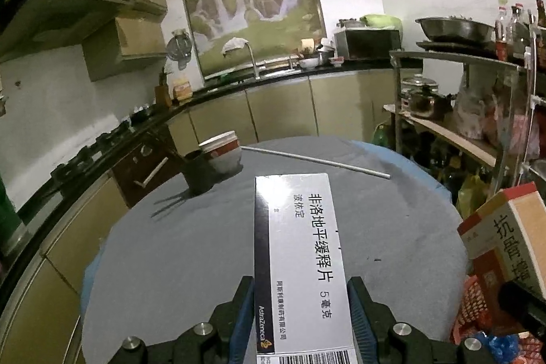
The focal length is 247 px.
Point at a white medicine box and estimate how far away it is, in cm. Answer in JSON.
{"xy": [300, 265], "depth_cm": 11.8}
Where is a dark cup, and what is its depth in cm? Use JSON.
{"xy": [198, 173], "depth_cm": 60.7}
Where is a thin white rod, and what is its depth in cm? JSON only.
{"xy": [320, 161], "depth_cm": 64.6}
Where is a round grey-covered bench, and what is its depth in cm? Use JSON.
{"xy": [204, 265], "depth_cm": 41.2}
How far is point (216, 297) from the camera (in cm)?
35.4
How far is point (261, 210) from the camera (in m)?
0.13
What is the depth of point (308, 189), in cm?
14.2
